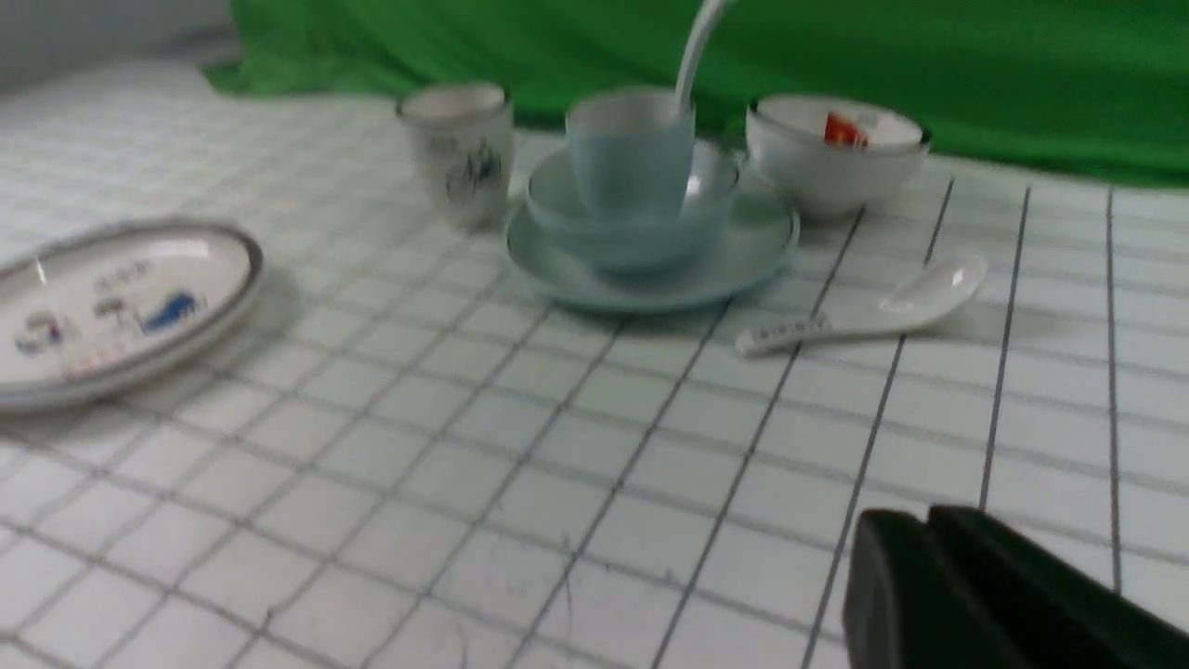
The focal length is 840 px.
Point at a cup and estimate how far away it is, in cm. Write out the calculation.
Position in the image: (456, 114)
Edge pixels: (446, 85), (491, 220)
Apparent size = √((491 - 446)² + (220 - 85)²) = 142 px
Physical size ≈ 9.9 cm
Depth = focal length · physical size / apparent size = 840 · 9.9 / 142 = 58.6 cm
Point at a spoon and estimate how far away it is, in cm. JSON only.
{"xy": [926, 298], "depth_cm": 44.6}
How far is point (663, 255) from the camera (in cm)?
47.1
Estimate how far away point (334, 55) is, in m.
0.854
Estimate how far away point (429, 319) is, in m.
0.496
